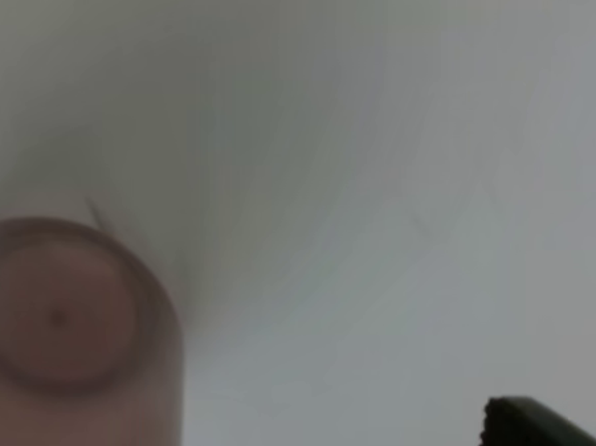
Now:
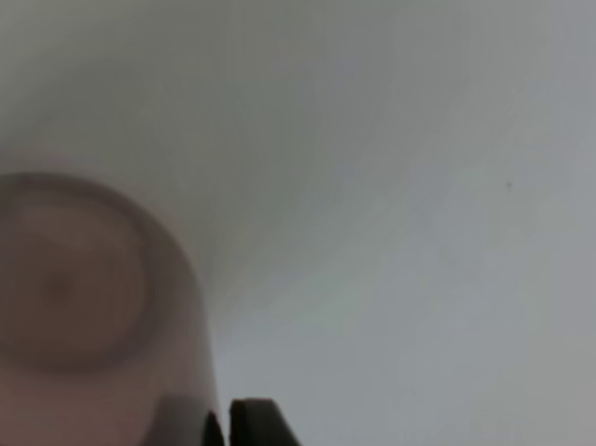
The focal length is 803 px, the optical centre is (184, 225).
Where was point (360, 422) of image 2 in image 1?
[349, 391]
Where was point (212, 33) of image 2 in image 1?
[215, 23]
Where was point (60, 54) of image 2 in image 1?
[76, 42]
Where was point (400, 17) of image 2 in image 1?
[385, 11]
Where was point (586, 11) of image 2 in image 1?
[552, 6]
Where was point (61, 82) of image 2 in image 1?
[76, 67]
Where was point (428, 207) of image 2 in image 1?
[411, 186]
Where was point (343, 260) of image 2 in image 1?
[333, 235]
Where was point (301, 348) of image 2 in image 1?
[293, 320]
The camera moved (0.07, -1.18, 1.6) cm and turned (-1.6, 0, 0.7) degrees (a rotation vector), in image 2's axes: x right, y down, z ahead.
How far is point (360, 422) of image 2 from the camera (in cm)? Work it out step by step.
Match in image 1: (349, 391)
Lens distortion: small
Without the rotation = (349, 391) rotated by (1.6, 0, -0.7) degrees = (350, 366)
Disparity in y = 366 - 422 = -56 px
Pixels from centre = 366 - 225 = 141 px
Depth = (focal length * move down - pixels from centre * move ahead) / disparity = (803 * (-1.18) - 141 * 1.6) / (-56) = (-947.54 - 225.6) / (-56) = -1173.14 / (-56) = 20.9 cm
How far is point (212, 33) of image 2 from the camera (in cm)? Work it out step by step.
Match in image 1: (215, 23)
Lens distortion: small
Without the rotation = (215, 23) rotated by (1.6, 0, -0.7) degrees = (213, -1)
Disparity in y = -1 - 33 = -34 px
Pixels from centre = -1 - 225 = -226 px
Depth = (focal length * move down - pixels from centre * move ahead) / disparity = (803 * (-1.18) - (-226) * 1.6) / (-34) = (-947.54 - (-361.6)) / (-34) = -585.94 / (-34) = 17.2 cm
